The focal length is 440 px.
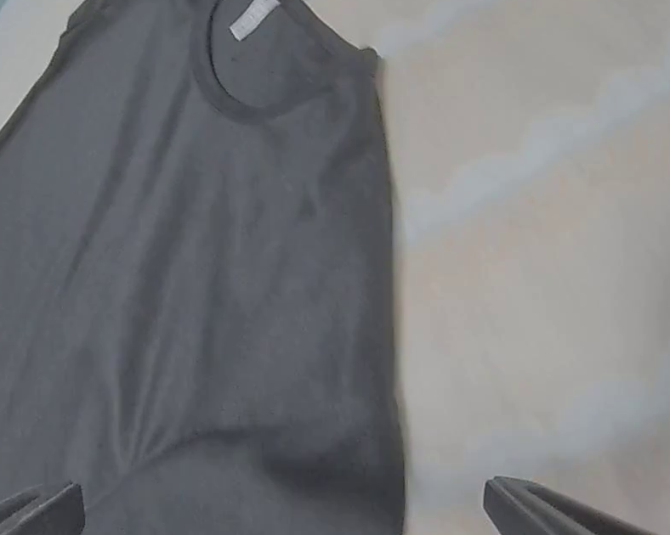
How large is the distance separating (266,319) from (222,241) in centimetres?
4.5

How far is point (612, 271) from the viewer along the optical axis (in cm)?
11.3

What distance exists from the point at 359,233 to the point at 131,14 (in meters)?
0.321

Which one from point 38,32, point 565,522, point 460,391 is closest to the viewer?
point 565,522

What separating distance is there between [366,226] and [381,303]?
0.027 meters

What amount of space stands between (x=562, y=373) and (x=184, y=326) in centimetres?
13.8

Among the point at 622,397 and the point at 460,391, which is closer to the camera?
the point at 622,397

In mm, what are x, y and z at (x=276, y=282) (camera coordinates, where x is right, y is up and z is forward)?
(-21, -5, 158)

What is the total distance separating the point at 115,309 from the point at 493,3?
0.724 ft

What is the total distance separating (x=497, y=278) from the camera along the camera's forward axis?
0.129 meters

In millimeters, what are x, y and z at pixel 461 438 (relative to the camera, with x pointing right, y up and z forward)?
(37, -48, 120)

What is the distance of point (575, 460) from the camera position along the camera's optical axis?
0.346ft

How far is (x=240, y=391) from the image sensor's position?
0.490 feet

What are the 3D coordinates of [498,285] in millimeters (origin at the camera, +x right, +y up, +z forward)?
(48, -5, 128)

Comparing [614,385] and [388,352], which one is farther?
[388,352]

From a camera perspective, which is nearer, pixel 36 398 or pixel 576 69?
pixel 576 69

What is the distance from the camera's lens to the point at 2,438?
0.737 ft

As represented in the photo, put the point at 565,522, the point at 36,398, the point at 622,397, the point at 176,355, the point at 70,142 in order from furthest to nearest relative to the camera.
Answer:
1. the point at 70,142
2. the point at 36,398
3. the point at 176,355
4. the point at 622,397
5. the point at 565,522

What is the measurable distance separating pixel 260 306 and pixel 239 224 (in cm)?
4.0

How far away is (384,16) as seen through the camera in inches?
7.21

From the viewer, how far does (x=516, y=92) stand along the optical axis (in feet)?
0.470

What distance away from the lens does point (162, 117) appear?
0.778 feet

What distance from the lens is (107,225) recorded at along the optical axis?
232 mm
